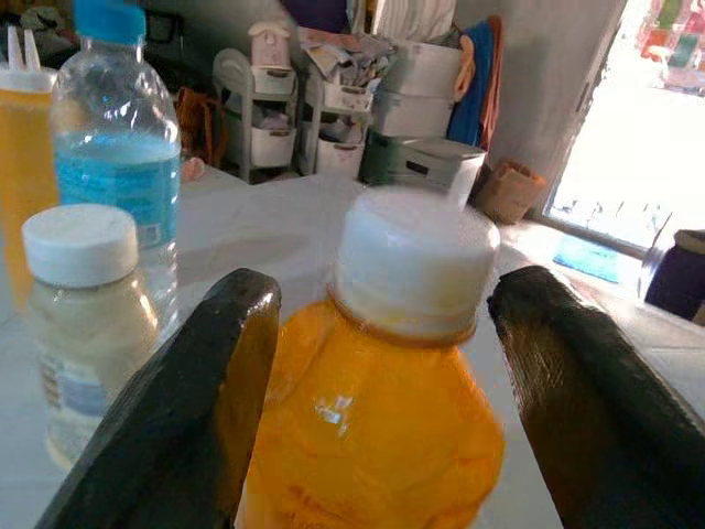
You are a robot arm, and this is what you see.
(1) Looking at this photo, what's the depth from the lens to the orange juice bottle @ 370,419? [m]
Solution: I'd say 0.084 meters.
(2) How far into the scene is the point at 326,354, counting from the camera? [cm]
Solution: Somewhere near 8.7 centimeters.
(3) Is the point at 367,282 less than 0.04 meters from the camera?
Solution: No
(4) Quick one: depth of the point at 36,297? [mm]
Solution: 177 millimeters.
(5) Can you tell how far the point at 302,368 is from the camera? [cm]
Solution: It's about 9.0 centimeters away.
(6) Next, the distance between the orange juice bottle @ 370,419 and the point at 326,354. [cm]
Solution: That's roughly 1.5 centimeters.
